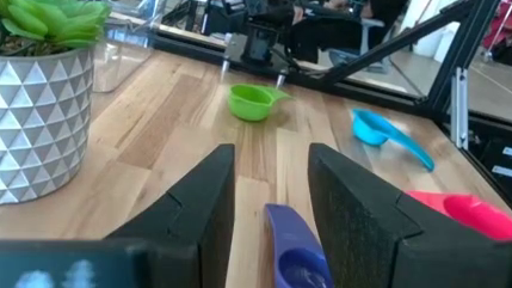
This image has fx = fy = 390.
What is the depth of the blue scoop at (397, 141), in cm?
55.8
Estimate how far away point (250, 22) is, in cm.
70.7
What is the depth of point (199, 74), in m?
0.677
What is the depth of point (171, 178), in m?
0.391
